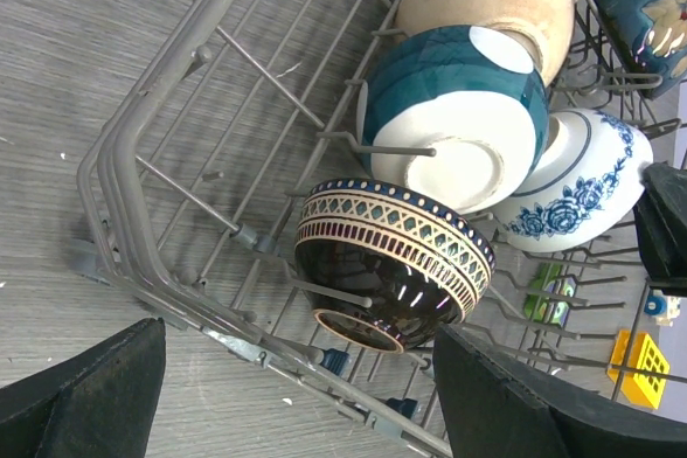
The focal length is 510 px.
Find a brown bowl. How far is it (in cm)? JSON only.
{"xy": [393, 263], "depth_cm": 23.5}
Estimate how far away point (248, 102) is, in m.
0.31
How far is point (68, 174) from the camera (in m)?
0.27
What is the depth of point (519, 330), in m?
0.52
